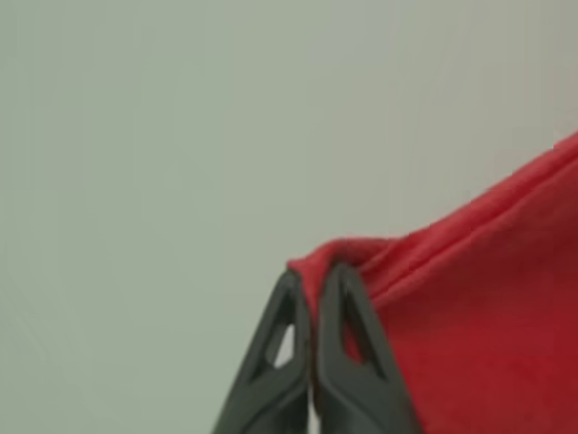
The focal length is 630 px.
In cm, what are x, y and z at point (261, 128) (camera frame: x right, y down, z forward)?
(-1.8, -5.6, 40.8)

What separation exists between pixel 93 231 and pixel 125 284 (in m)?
0.039

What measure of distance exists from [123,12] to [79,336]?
20.7cm

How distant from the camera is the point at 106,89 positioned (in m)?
0.402

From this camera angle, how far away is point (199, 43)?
0.407 metres

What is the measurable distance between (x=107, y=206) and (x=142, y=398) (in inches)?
4.90

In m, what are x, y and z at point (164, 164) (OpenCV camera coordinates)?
(-0.079, -0.032, 0.401)

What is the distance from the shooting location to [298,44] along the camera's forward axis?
0.416 meters

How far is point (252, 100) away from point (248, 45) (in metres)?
0.035

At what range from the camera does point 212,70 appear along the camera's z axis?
40.6 centimetres

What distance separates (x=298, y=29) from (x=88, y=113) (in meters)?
0.145

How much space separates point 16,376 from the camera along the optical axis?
376 mm

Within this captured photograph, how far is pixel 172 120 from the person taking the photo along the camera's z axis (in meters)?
0.403

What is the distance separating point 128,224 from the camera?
15.58 inches

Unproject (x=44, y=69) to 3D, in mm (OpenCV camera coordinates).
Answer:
(-154, -92, 401)

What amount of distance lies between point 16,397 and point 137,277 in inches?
4.07

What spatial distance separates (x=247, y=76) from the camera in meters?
0.410

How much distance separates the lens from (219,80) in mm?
407
